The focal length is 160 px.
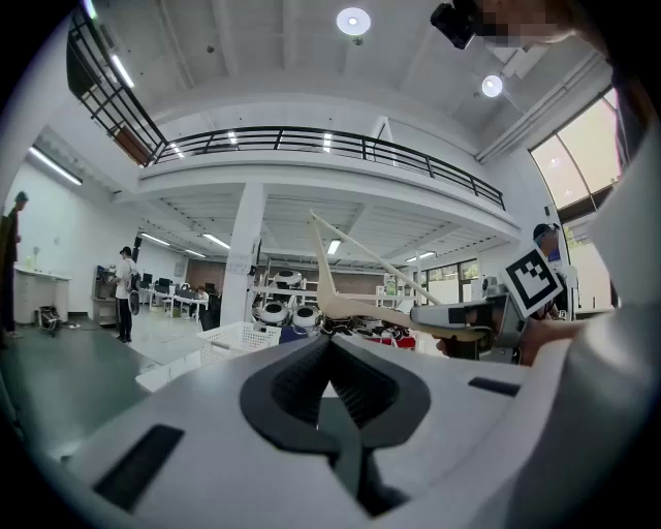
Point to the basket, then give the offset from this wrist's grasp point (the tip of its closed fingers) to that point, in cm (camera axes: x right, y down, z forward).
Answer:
[240,336], offset (-50.0, 35.6, 63.5)

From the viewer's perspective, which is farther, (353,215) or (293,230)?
(293,230)

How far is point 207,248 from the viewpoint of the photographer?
4.82 m

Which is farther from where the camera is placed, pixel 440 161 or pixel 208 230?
pixel 208 230

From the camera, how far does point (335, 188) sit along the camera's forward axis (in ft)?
5.70

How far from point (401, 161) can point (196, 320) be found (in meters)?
6.96

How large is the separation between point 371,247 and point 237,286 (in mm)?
4020

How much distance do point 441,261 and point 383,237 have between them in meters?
3.06

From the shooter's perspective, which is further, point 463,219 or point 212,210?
point 212,210

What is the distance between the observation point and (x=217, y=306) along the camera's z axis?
95.41 inches

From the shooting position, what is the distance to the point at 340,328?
158.8 centimetres

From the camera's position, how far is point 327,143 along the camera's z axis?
211.7cm

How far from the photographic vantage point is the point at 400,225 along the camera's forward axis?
308.6cm

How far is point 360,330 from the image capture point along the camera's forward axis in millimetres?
1616

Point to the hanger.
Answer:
(344,303)

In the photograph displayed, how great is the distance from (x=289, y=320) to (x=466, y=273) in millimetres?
5617

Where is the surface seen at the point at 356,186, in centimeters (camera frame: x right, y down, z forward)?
(33.7, -92.7, 177.5)

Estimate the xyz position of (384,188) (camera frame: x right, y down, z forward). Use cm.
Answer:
(71.1, -94.7, 182.5)

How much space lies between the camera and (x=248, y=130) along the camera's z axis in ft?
6.31
